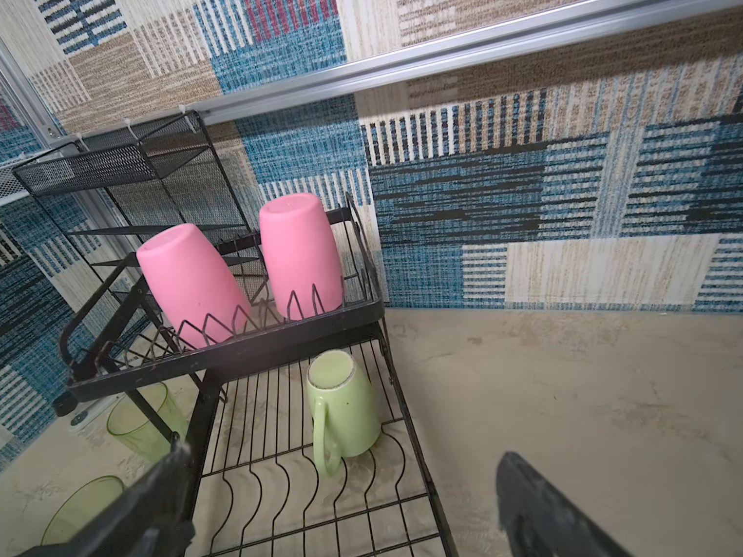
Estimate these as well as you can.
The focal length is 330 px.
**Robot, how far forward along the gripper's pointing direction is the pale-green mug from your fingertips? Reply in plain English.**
Looks like 21.3cm.

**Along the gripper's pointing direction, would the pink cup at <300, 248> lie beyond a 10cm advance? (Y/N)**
Y

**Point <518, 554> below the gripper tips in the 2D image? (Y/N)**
Y.

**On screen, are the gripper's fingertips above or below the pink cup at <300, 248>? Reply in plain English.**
In the picture, the gripper's fingertips are below the pink cup at <300, 248>.

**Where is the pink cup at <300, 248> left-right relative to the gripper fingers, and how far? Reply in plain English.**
That's 4.1cm to the left.

